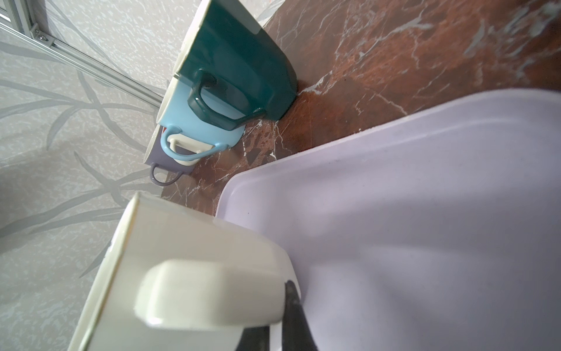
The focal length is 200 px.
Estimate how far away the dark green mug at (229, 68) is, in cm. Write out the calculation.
Actual size ~ 9.4 cm
Edge pixels: (188, 104), (268, 35)
Size in pixels = sqrt((268 - 188)**2 + (104 - 35)**2) = 106 px
Depth = focal length * actual size / size in pixels = 200 * 9.4 / 106 = 17.7 cm
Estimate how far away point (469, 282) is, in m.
0.083
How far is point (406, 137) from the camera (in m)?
0.117
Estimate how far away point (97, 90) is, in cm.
58.1
